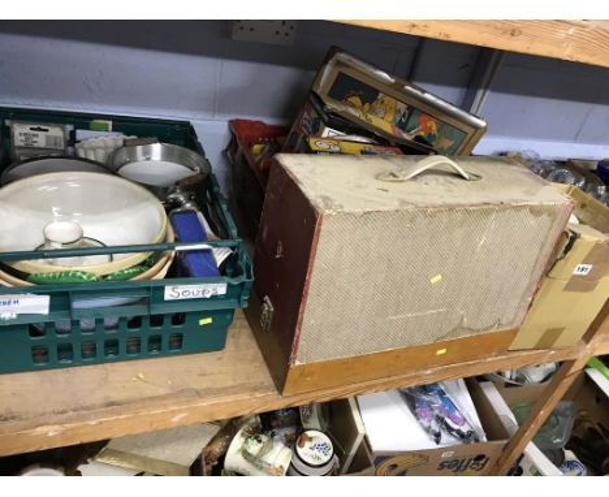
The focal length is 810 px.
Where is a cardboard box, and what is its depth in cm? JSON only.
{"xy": [453, 453], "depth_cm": 176.8}
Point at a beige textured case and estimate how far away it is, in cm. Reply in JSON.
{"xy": [419, 251], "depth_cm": 131.1}
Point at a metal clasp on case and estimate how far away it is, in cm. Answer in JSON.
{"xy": [266, 314], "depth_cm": 140.6}
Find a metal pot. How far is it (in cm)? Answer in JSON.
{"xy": [158, 165], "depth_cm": 159.5}
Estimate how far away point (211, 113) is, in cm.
175.5
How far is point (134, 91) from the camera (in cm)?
167.3
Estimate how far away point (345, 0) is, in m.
1.165
